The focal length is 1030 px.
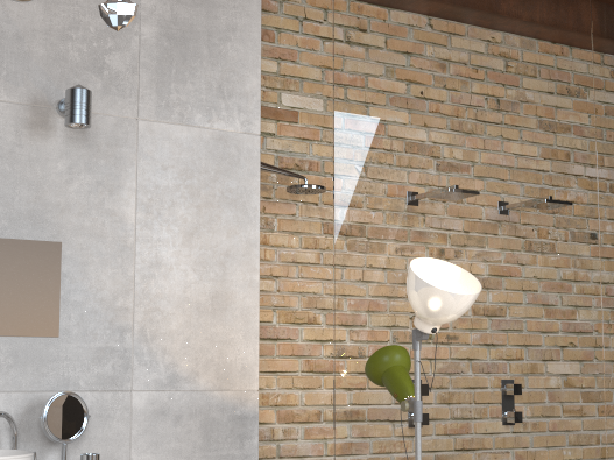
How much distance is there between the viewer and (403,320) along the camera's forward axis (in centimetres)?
411

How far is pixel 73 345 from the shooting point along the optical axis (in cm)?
409

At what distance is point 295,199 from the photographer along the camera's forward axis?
16.9 feet

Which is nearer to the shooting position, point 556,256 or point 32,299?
point 32,299

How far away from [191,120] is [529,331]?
171 cm

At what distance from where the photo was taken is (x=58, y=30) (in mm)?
4220

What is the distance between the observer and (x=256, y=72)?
4.65 m

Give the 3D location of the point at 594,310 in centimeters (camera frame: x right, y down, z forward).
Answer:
(129, 36, 463)

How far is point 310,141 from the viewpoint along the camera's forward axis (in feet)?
17.2

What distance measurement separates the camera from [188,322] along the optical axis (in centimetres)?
434

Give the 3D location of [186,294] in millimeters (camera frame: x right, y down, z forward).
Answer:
(-506, 271, 4353)

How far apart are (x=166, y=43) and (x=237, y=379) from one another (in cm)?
147

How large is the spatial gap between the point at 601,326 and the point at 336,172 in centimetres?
150

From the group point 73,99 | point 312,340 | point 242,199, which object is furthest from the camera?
point 312,340

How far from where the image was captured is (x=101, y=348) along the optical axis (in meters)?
4.14

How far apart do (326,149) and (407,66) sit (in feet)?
3.56

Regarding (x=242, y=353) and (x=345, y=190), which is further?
(x=242, y=353)

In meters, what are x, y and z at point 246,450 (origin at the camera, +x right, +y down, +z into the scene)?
(-0.26, 0.94, 4.40)

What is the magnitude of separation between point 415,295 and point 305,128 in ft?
6.23

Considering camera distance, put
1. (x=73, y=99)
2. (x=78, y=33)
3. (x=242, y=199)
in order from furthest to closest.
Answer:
(x=242, y=199), (x=78, y=33), (x=73, y=99)

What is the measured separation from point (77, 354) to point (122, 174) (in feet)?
2.51

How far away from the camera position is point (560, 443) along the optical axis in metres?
4.44

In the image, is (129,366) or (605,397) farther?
(605,397)
